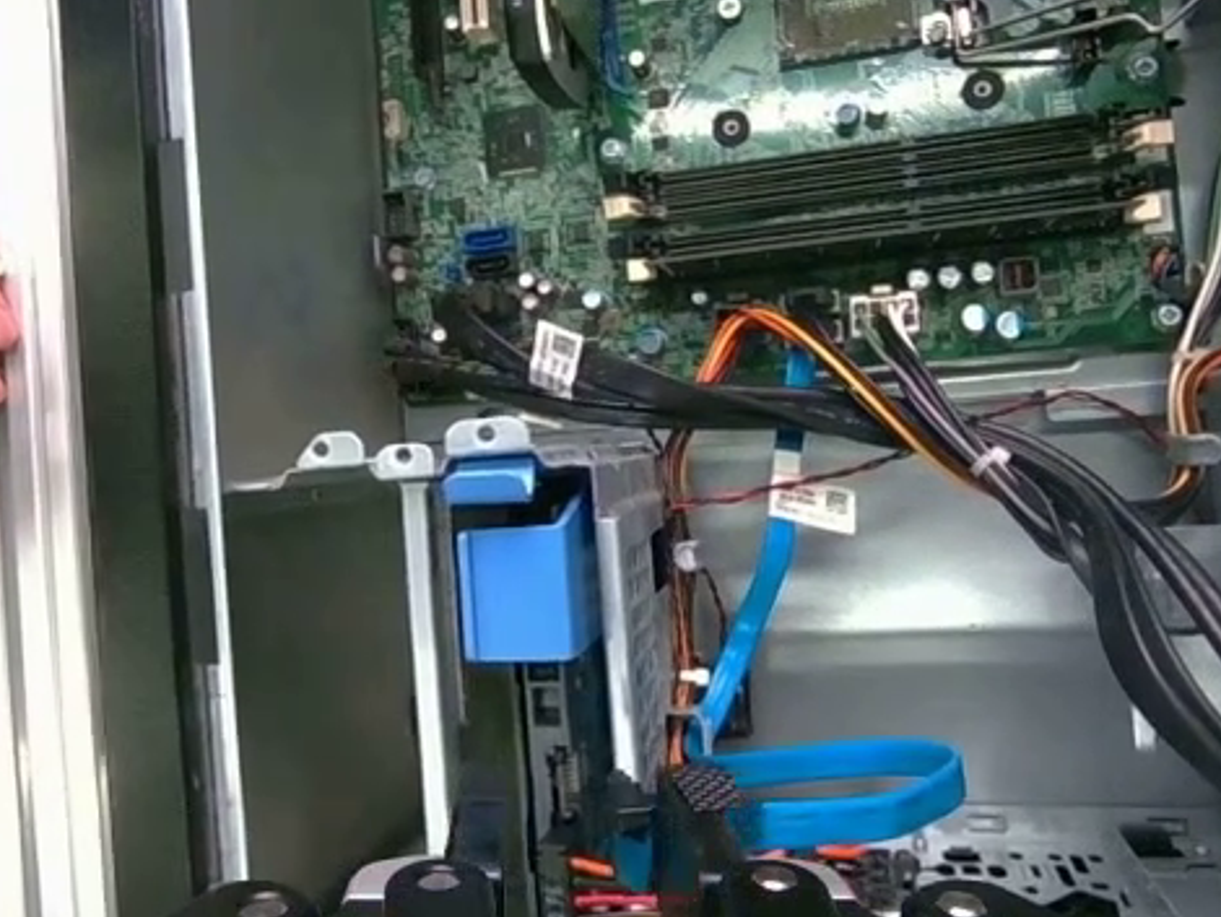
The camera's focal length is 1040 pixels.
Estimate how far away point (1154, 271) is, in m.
0.29
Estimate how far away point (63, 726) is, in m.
0.42
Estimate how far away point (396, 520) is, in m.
0.36
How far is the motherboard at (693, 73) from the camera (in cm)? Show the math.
Physical span ≈ 24.8 cm
Edges: (383, 76), (1175, 69)
Span in the image = √((1175 − 383)² + (76 − 69)²) = 792 px
Depth = focal length × physical span / span in the image = 1040 × 24.8 / 792 = 32.6 cm
